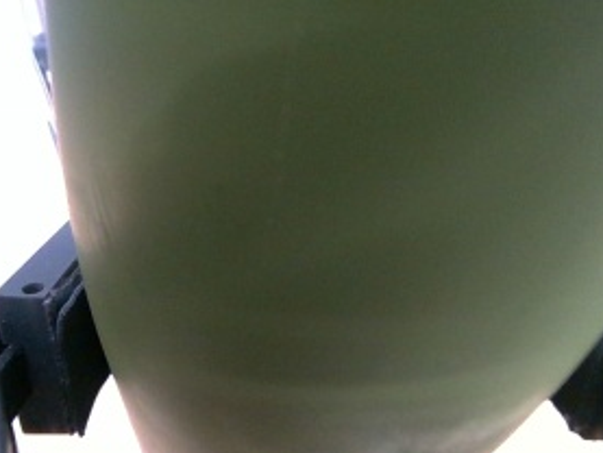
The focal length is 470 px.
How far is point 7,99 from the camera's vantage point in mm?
385

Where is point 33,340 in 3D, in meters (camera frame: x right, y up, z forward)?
(-0.043, -0.018, 0.071)

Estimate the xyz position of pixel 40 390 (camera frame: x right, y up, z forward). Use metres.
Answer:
(-0.044, -0.028, 0.075)

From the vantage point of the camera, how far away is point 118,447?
204mm

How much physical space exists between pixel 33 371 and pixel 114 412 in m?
0.16

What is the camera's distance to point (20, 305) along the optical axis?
69mm

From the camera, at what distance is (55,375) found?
0.07 m

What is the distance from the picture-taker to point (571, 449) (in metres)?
0.24

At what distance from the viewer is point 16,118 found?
0.37 metres

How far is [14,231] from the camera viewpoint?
28.2 cm

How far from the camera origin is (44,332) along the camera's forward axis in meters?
0.07

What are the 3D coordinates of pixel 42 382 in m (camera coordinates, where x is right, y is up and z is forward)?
(-0.043, -0.026, 0.074)

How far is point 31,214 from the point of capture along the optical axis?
0.29 m
